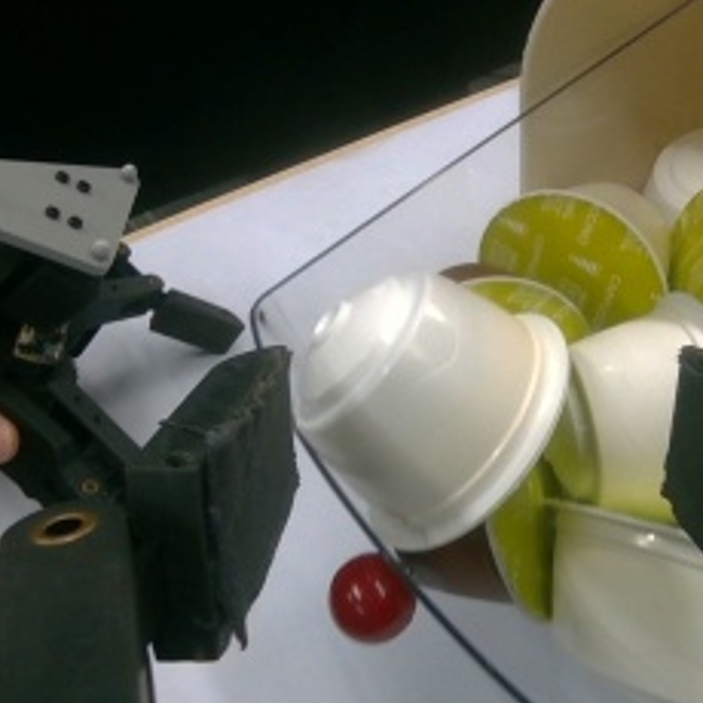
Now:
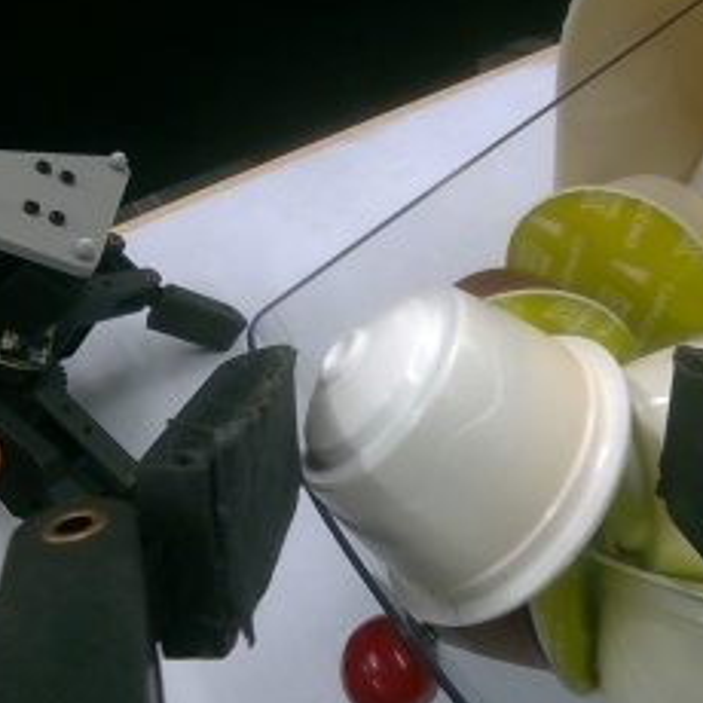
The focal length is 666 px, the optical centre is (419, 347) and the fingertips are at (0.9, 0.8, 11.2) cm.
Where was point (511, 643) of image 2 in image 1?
[476, 576]
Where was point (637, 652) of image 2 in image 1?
[581, 579]
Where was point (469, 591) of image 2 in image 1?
[434, 517]
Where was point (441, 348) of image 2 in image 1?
[409, 314]
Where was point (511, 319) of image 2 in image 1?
[474, 296]
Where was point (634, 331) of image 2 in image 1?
[587, 316]
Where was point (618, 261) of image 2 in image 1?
[574, 255]
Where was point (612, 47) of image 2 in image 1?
[571, 69]
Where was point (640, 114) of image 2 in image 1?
[598, 130]
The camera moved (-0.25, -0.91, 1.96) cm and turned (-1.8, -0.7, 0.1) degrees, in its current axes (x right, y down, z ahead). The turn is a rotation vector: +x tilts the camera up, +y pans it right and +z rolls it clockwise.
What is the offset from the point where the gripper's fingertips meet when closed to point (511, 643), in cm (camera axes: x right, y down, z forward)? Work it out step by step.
Match in image 1: (476, 576)
Lens distortion: small
Without the rotation = (476, 576) rotated by (1.8, 0.7, -0.1) degrees = (484, 553)
Shift in y = 553 − 643 = -90 px
Pixels from centre = 553 − 347 = 206 px
Depth = (focal length × move down − pixels from centre × move ahead) / shift = (666 × (-0.91) − 206 × 1.96) / (-90) = (-606.06 − 403.76) / (-90) = -1009.82 / (-90) = 11.2 cm
Right of the camera = (x − centre x) × depth / focal length = (511 − 419) × 11.2 / 666 = 1.5 cm
Down from the camera = (y − centre y) × depth / focal length = (643 − 347) × 11.2 / 666 = 5.0 cm
From the fingertips = (right, down, depth) − fingertips = (1.5, 5.0, 11.2) − (0.9, 0.8, 11.2) = (0.6, 4.2, 0.0) cm
Would the fingertips close on that exact spot? no
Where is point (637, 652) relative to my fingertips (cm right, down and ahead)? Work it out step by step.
Match in image 1: (581, 579)
Lens distortion: small
Without the rotation = (581, 579) rotated by (1.8, 0.7, -0.1) degrees = (588, 556)
Shift in y = 556 − 652 = -96 px
Pixels from centre = 556 − 347 = 209 px
Depth = (focal length × move down − pixels from centre × move ahead) / shift = (666 × (-0.91) − 209 × 1.96) / (-96) = (-606.06 − 409.64) / (-96) = -1015.7 / (-96) = 10.6 cm
Right of the camera = (x − centre x) × depth / focal length = (637 − 419) × 10.6 / 666 = 3.5 cm
Down from the camera = (y − centre y) × depth / focal length = (652 − 347) × 10.6 / 666 = 4.9 cm
From the fingertips = (right, down, depth) − fingertips = (3.5, 4.9, 10.6) − (0.9, 0.8, 11.2) = (2.6, 4.1, -0.6) cm
Would the fingertips close on that exact spot? no
